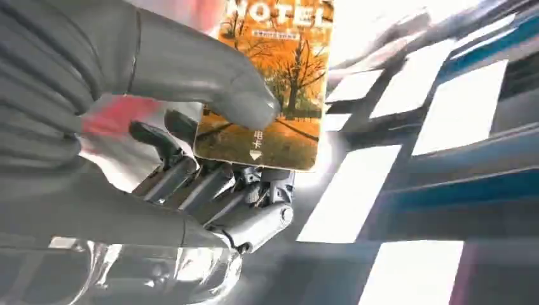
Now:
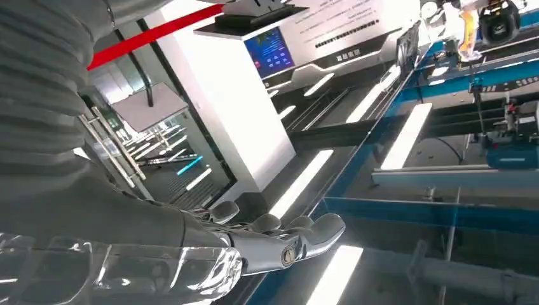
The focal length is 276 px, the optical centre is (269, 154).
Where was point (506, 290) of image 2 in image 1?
out of view
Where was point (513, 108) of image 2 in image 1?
out of view
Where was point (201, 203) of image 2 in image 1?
hidden
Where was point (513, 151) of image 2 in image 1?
out of view
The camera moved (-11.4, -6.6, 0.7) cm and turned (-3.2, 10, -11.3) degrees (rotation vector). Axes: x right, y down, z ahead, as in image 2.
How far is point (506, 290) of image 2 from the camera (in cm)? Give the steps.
Same point in image 1: out of view, so can't triangulate
Estimated depth: about 178.6 cm
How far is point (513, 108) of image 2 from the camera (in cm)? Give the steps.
Same point in image 1: out of view, so can't triangulate
Estimated depth: about 189.3 cm
